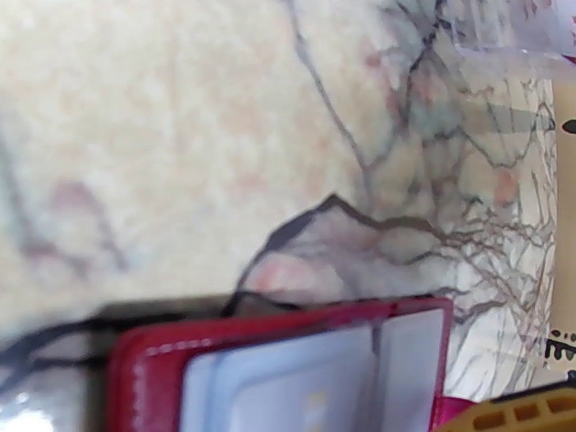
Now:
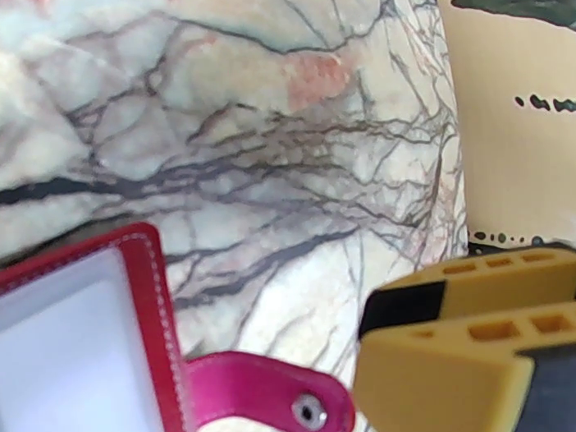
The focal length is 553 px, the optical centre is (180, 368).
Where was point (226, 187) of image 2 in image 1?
[468, 253]
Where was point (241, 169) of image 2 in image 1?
[474, 243]
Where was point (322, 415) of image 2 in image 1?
hidden
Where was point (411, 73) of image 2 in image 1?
[539, 188]
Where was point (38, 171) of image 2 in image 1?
[421, 213]
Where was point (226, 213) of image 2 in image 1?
[467, 269]
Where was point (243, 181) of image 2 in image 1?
[474, 251]
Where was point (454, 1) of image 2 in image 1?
[564, 126]
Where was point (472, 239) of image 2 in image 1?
[550, 335]
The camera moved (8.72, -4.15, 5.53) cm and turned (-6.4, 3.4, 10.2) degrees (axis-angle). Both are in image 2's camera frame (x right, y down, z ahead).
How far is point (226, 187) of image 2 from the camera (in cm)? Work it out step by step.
In image 1: (468, 253)
Lens distortion: too large to triangulate
Depth by eye ≈ 15.4 cm
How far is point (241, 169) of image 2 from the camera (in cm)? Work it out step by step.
In image 1: (474, 243)
Lens distortion: too large to triangulate
Depth by eye ≈ 15.8 cm
